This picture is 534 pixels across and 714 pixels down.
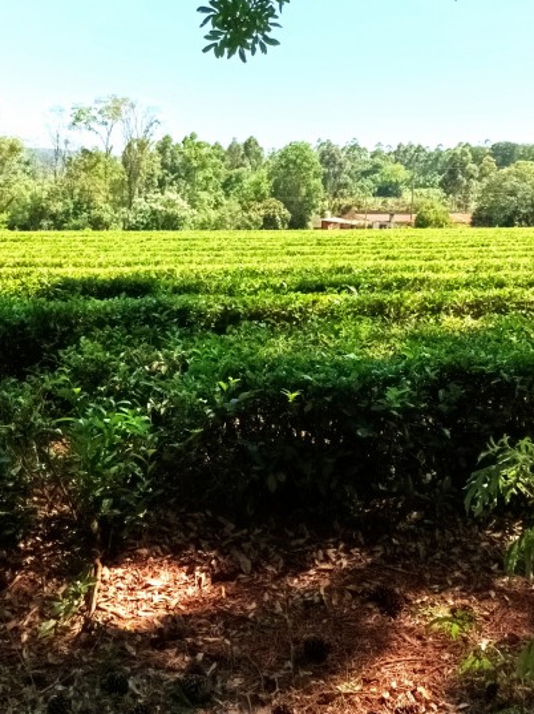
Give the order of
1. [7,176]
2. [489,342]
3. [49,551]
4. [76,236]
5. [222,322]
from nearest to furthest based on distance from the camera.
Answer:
1. [49,551]
2. [489,342]
3. [222,322]
4. [76,236]
5. [7,176]

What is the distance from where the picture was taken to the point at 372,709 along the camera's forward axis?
93.4 inches

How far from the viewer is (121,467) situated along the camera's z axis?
3183mm

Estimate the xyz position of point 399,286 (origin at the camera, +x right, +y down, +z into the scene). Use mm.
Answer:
(2513, -1390, 12201)

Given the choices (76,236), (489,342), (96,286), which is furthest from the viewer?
(76,236)

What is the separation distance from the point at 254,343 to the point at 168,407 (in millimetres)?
1418

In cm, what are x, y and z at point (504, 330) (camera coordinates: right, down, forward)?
(207, -26, 569)

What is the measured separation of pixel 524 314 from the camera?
27.0 feet

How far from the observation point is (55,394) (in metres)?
4.34

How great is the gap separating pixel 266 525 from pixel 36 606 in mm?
1218

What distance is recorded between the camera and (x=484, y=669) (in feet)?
8.20

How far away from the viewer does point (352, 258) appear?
18687mm

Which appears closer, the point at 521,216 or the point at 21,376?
the point at 21,376

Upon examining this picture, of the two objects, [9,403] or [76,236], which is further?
[76,236]

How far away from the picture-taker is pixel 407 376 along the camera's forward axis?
380 centimetres

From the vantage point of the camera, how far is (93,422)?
132 inches

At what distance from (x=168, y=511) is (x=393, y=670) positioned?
4.76 feet

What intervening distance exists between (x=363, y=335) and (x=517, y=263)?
12.8 metres

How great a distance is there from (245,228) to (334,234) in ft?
58.9

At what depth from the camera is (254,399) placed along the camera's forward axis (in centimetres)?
359

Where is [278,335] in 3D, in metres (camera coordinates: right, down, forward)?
(0.09, -0.20, 5.47)

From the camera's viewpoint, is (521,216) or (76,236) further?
(521,216)

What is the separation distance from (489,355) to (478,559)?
128 cm
